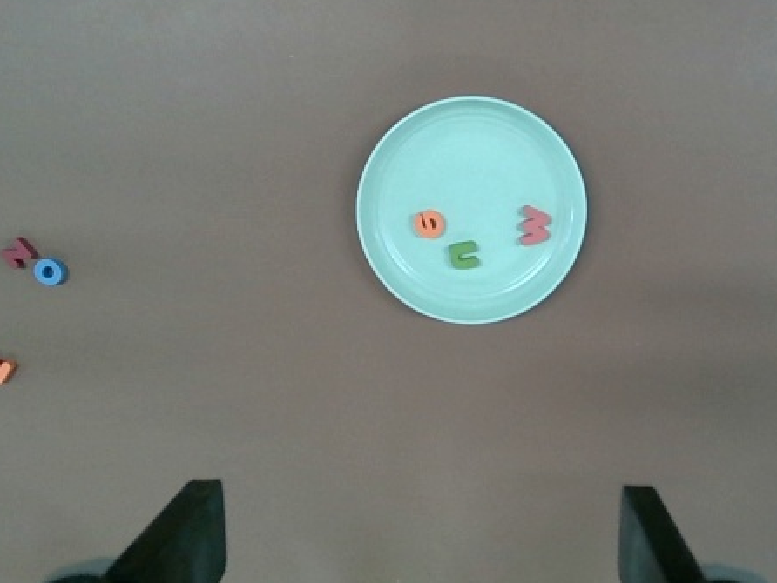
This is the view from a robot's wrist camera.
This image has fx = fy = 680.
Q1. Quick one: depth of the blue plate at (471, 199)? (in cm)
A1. About 59.9 cm

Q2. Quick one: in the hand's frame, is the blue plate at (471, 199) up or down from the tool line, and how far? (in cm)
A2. 5.8 cm up

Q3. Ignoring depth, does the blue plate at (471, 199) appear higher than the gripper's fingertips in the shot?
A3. Yes

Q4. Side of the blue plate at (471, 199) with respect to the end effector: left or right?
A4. Right

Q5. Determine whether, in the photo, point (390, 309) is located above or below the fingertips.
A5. Above

